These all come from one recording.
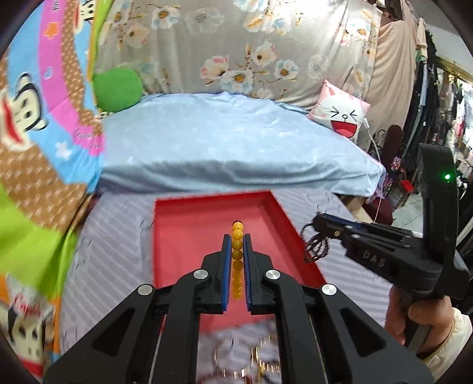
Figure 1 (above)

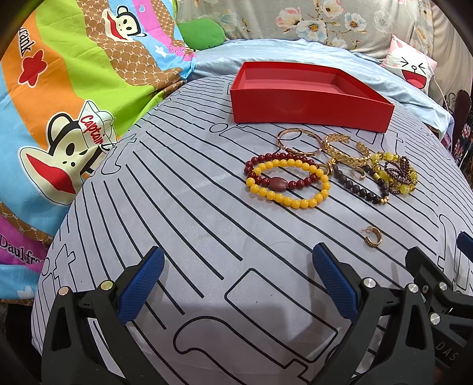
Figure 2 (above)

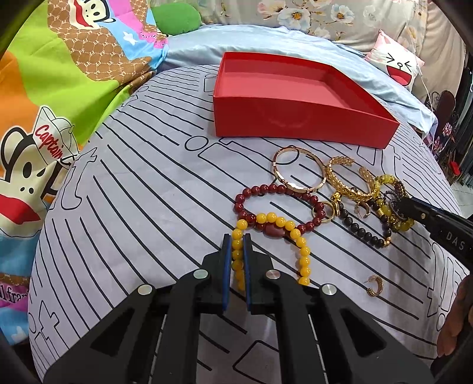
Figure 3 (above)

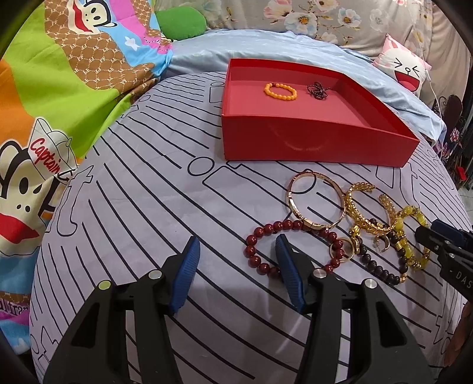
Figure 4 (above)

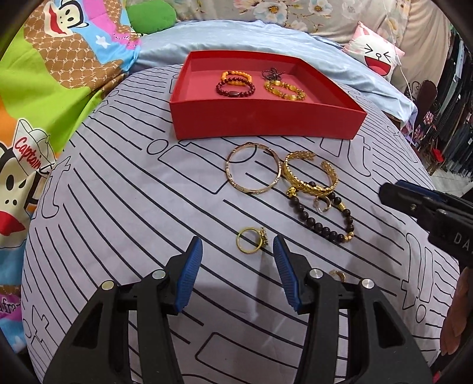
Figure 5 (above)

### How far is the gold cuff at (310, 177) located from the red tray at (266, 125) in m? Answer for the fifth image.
Around 0.074 meters.

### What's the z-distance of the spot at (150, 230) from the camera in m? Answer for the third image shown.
Around 0.131 meters.

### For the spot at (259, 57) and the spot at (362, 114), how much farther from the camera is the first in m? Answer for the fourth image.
Around 0.144 meters.

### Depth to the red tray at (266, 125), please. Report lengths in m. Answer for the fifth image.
Around 0.189 meters.

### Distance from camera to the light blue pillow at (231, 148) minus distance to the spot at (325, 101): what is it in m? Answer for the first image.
Around -0.459 meters.

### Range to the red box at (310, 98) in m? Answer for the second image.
Around 0.192 meters.

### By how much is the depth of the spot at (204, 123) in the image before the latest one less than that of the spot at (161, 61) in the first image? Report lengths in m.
0.603 meters.

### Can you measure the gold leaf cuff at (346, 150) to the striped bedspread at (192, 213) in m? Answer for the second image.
Around 0.188 meters.

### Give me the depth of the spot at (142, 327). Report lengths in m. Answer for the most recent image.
Around 0.044 meters.

